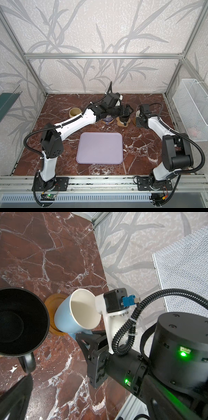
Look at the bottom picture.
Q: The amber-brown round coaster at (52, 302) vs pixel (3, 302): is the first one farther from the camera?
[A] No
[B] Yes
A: B
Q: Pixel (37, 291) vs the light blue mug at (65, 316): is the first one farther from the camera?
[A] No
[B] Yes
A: B
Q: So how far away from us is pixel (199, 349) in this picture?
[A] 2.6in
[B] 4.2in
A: B
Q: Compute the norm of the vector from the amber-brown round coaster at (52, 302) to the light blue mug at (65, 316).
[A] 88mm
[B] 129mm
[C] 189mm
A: A
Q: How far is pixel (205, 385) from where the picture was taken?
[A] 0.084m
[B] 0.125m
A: B
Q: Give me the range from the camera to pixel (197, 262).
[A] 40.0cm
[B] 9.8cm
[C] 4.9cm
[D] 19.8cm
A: A
